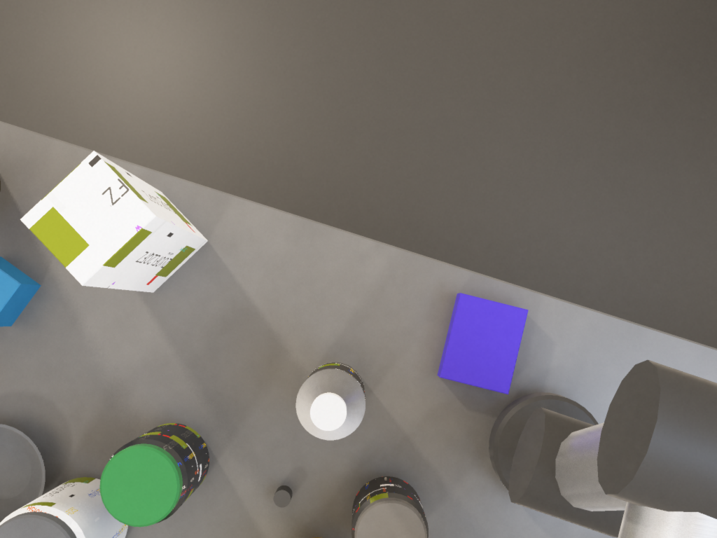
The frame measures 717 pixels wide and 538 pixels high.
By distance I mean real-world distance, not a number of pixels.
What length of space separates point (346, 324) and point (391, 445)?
13.4 centimetres

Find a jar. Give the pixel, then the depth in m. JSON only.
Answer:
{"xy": [154, 474], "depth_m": 0.700}

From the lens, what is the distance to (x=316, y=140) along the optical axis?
5.478 ft

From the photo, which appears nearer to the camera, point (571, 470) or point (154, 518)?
point (571, 470)

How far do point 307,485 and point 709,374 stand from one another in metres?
0.435

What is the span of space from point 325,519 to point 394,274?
0.263m

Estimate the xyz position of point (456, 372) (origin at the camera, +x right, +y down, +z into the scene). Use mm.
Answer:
(99, 104, 805)

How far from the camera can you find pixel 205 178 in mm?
1666

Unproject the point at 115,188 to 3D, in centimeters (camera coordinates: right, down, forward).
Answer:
(-19.0, -6.3, 62.7)

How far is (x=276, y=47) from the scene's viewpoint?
1.681 m

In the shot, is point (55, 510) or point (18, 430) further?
point (18, 430)

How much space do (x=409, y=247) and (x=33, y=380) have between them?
950mm

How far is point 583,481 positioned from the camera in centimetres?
60.1

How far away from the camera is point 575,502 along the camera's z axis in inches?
25.50

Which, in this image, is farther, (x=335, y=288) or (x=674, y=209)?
(x=674, y=209)

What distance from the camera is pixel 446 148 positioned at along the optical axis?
1.669 meters

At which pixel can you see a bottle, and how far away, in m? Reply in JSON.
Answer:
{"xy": [331, 401], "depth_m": 0.659}

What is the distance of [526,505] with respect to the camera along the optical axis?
2.225ft

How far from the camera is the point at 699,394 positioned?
46.5cm
